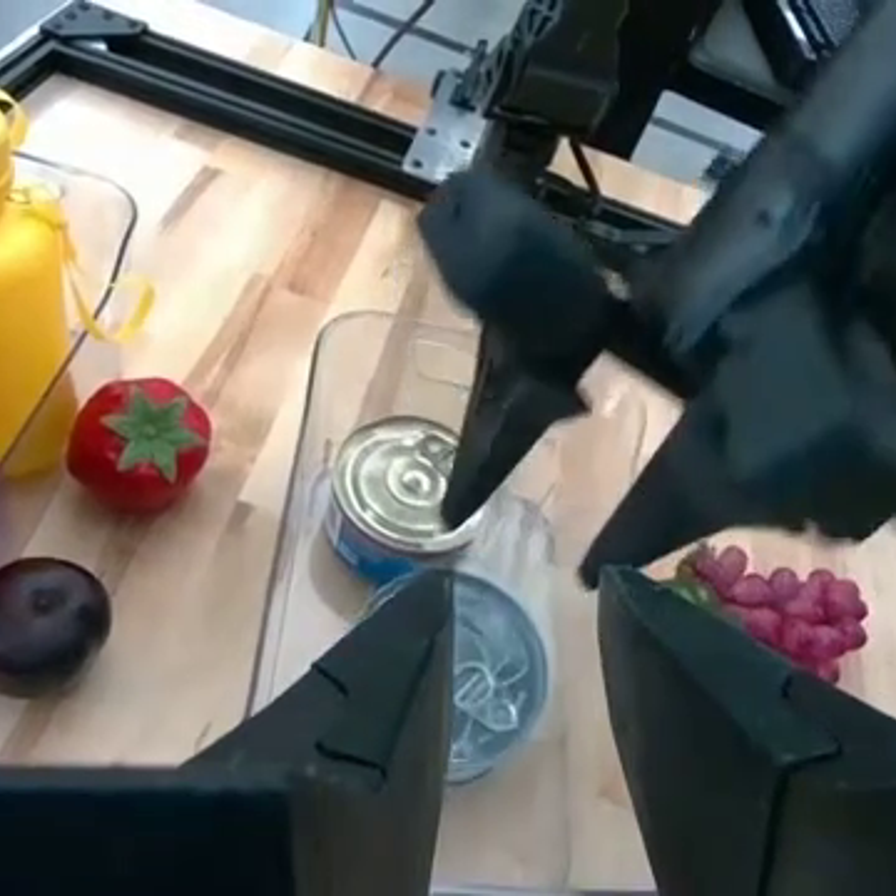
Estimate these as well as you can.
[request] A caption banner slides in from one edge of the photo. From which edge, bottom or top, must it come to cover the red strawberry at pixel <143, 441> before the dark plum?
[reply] top
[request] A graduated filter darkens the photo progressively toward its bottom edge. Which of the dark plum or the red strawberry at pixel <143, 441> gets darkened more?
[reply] the dark plum
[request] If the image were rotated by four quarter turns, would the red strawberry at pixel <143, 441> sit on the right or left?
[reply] left
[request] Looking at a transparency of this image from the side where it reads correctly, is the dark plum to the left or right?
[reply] left
